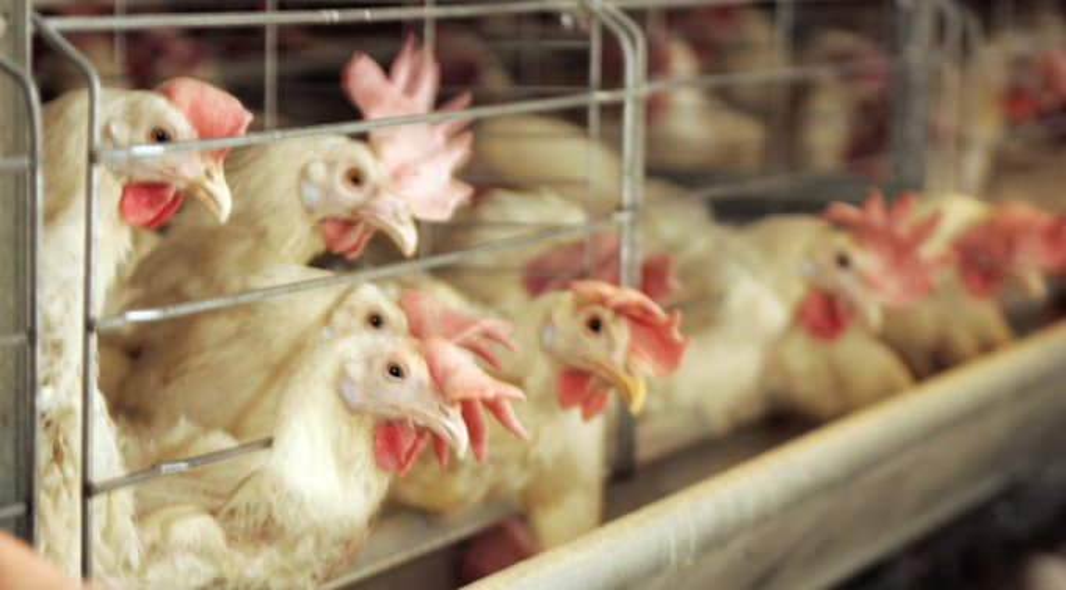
Seen from the camera, the vertical metal bar at (90,264) lies at a depth of 111 cm.
Looking through the camera, the metal rod at (491,109) is about 132 cm away.
Looking through the camera, the white chicken at (113,244) is about 121 cm away.
